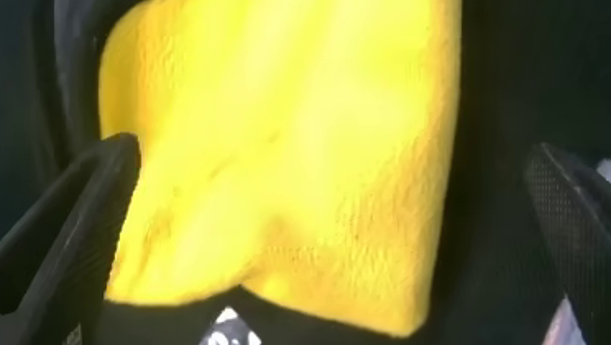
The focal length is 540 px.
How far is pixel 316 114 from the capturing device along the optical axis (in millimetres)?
181

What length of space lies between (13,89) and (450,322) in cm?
23.4

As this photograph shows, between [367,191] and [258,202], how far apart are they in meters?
0.040

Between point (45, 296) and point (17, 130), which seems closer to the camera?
point (45, 296)

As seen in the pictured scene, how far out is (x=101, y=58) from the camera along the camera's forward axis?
0.622 feet

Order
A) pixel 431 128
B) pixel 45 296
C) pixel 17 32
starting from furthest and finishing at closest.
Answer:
1. pixel 17 32
2. pixel 431 128
3. pixel 45 296

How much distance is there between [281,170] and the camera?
0.187 meters

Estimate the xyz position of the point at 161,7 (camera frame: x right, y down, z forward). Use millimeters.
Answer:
(-54, -61, 197)

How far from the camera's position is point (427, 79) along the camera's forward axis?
172mm

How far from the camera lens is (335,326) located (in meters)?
0.214

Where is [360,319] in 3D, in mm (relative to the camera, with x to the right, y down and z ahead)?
(19, 51, 185)

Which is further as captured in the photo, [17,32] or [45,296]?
[17,32]

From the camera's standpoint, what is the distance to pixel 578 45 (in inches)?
7.10

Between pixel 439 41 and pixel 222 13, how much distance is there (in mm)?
78

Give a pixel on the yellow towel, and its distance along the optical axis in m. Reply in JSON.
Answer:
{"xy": [291, 125], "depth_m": 0.186}

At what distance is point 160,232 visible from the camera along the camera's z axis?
0.663ft

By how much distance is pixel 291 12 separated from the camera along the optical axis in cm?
18.4

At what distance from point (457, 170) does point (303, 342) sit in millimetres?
93
